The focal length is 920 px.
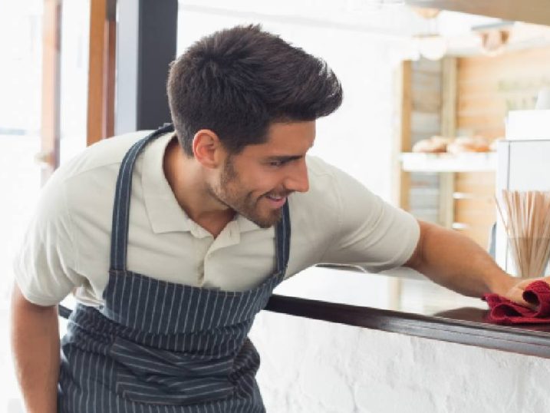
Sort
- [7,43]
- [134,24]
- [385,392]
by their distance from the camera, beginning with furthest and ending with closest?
[7,43] → [134,24] → [385,392]

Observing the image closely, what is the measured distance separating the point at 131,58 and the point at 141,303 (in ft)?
3.57

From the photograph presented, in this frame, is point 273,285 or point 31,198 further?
point 31,198

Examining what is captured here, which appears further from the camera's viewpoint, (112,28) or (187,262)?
(112,28)

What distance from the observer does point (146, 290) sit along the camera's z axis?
1663mm

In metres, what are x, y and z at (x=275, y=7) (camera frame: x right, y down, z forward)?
(0.00, -1.39, 6.39)

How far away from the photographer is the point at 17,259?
1700 millimetres

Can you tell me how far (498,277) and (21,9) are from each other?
7.07ft

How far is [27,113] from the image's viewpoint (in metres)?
3.20

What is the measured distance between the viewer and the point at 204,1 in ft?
20.4

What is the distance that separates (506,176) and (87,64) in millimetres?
1463

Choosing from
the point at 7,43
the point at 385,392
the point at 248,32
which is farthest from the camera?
the point at 7,43

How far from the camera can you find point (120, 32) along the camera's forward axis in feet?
8.60

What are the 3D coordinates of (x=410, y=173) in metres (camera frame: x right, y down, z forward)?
(1.06, -0.26, 7.22)

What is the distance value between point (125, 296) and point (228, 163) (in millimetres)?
312

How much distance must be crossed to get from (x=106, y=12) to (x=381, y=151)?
431cm

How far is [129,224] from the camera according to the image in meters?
1.66

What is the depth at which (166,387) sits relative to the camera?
174cm

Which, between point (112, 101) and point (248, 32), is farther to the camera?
point (112, 101)

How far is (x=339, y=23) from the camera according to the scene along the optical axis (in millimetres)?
6677

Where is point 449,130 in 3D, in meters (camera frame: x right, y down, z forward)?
(1.44, -0.63, 7.57)

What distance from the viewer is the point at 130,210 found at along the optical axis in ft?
5.46

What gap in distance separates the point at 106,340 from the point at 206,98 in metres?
0.53
